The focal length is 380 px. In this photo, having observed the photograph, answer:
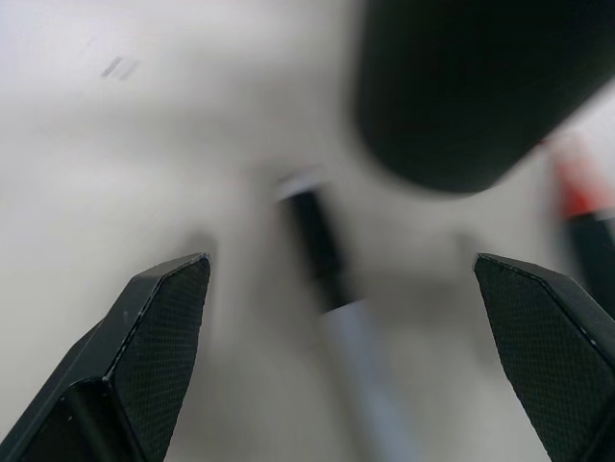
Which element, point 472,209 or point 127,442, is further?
point 472,209

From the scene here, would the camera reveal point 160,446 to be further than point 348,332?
No

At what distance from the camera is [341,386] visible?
0.094 m

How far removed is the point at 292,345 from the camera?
0.321ft

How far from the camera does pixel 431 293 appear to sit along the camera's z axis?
0.103 metres

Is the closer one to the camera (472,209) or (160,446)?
(160,446)

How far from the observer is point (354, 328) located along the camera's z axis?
0.099 m

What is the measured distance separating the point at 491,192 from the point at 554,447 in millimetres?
72

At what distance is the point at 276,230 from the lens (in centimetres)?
11.0

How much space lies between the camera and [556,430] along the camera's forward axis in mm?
67

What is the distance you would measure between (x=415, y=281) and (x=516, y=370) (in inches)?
1.29

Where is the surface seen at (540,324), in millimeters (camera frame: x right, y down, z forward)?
(45, 18, 73)

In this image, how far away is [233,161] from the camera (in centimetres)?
11.7

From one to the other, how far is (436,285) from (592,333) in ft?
0.146

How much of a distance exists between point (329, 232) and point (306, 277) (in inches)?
0.56

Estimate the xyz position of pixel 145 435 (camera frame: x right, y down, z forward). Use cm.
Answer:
(-2.7, 3.4, 6.3)

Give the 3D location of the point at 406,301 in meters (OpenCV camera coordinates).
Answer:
(0.027, 0.019, 0.102)

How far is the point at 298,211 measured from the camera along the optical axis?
11.0 centimetres

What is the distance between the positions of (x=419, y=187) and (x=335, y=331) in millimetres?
50

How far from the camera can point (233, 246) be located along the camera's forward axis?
0.352 feet
